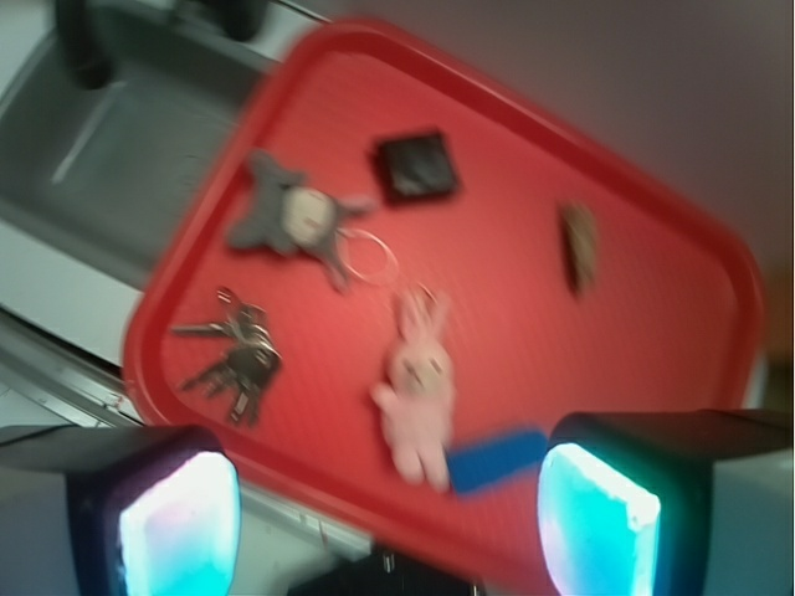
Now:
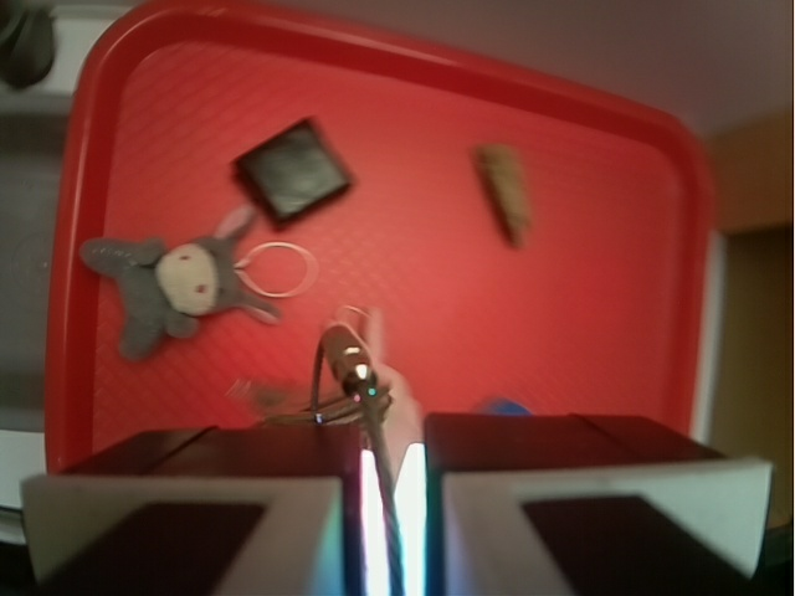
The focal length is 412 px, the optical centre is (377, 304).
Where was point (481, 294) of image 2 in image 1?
[535, 323]
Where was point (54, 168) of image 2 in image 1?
[226, 111]
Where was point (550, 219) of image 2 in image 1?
[612, 283]
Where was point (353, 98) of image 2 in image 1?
[476, 134]
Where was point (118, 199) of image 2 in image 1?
[276, 141]
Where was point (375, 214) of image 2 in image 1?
[466, 224]
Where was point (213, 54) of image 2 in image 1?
[383, 68]
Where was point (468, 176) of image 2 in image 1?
[551, 223]
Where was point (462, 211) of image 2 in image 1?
[538, 248]
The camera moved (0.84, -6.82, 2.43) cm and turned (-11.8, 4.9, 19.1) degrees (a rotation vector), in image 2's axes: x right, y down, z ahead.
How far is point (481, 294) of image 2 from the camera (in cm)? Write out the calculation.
In image 1: (535, 323)
Lens distortion: small
Corrected for the turn = (535, 323) rotated by (11.8, -4.9, -19.1) degrees = (483, 193)
Parallax in y = 193 - 294 = -101 px
Pixels from centre = 193 - 304 = -111 px
Depth = (focal length × move down - pixels from centre × move ahead) / parallax = (412 × (-6.82) - (-111) × 2.43) / (-101) = (-2809.84 - (-269.73)) / (-101) = -2540.11 / (-101) = 25.1 cm
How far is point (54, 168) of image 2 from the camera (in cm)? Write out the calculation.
In image 1: (226, 111)
Lens distortion: too large to triangulate
Estimated depth ≈ 22.9 cm
